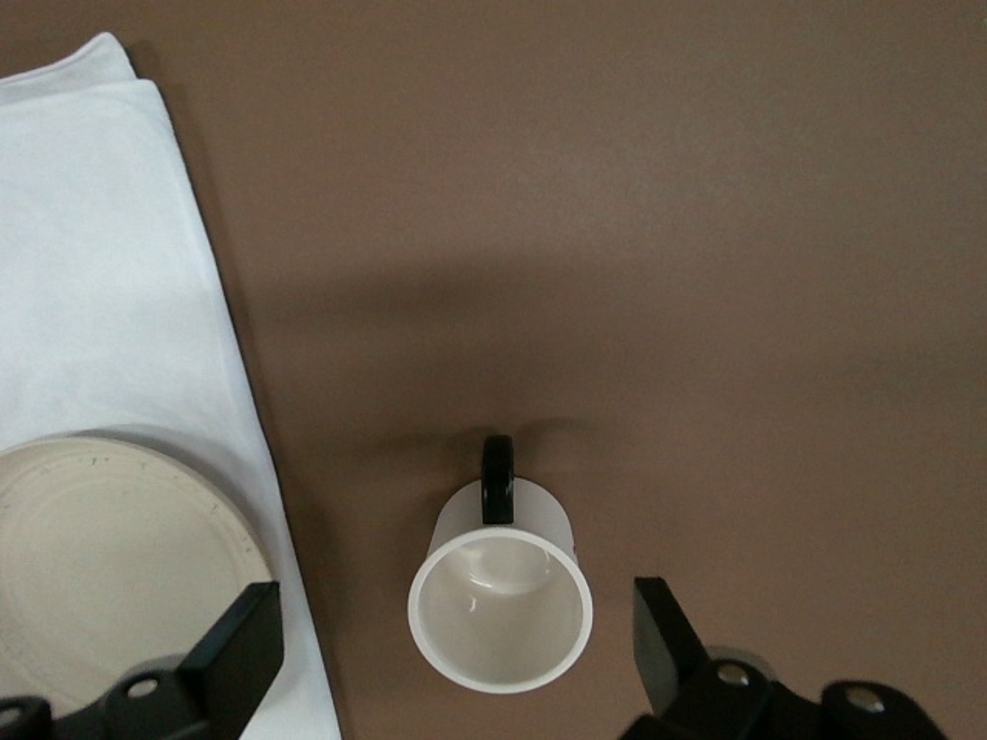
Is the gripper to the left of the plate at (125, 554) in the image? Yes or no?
no
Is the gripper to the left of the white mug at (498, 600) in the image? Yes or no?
yes
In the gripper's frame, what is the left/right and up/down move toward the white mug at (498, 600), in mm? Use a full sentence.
The in-plane displacement from the gripper axis to the white mug at (498, 600) amounts to 14 millimeters to the right and 117 millimeters down.
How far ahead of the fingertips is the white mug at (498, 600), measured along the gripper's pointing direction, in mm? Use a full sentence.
Measured along the approach axis, the fingertips are short of the white mug at (498, 600) by 218 millimeters.
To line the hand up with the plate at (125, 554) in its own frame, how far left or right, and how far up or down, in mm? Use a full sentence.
In gripper coordinates, pointing the fingers straight at the plate at (125, 554) calls for a shift of 233 millimeters to the left and 87 millimeters down.
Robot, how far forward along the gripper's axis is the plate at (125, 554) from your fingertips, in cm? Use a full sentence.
The remaining forward travel before the fingers are even with the plate at (125, 554) is 22.1 centimeters.
